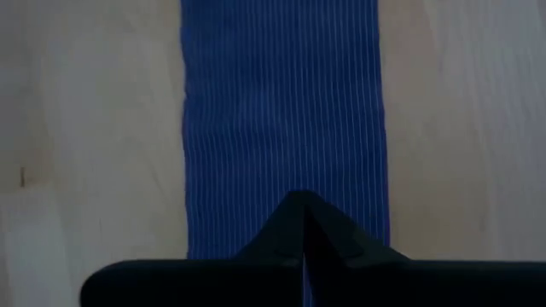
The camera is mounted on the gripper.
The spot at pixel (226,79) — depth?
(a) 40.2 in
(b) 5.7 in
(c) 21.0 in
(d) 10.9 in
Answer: b
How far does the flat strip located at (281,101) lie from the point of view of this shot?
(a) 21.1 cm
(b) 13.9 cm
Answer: b
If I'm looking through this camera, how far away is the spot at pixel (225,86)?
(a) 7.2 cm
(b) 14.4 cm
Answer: b
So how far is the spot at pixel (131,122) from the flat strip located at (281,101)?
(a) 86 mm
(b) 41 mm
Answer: a
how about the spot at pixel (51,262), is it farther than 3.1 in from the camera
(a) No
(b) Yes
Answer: b
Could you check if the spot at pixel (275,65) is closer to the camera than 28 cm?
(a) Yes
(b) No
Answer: a
